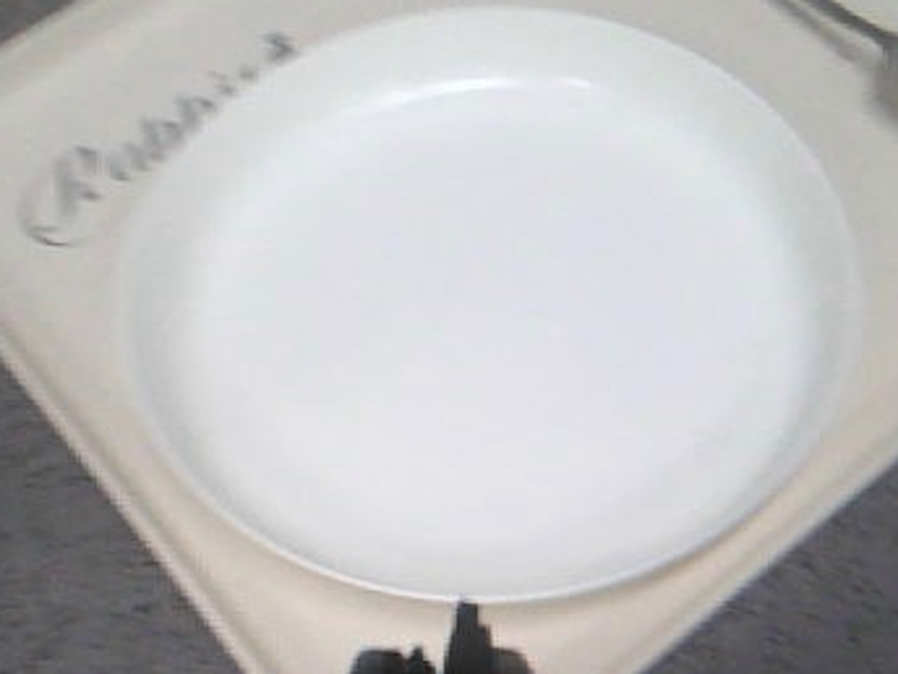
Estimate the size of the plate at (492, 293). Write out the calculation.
Real span ≈ 18.3 cm
Edges: (123, 304), (857, 304)
Span in pixels = 857 - 123 = 734 px
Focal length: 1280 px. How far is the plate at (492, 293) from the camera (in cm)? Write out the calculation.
Distance from the camera = focal length × real span / span in pixels = 1280 × 18.3 / 734 = 31.9 cm
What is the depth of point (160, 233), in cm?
34.4
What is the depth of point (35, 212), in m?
0.38
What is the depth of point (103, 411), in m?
0.33
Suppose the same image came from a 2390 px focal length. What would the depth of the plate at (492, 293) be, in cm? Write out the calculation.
Distance from the camera = focal length × real span / span in pixels = 2390 × 18.3 / 734 = 59.6 cm
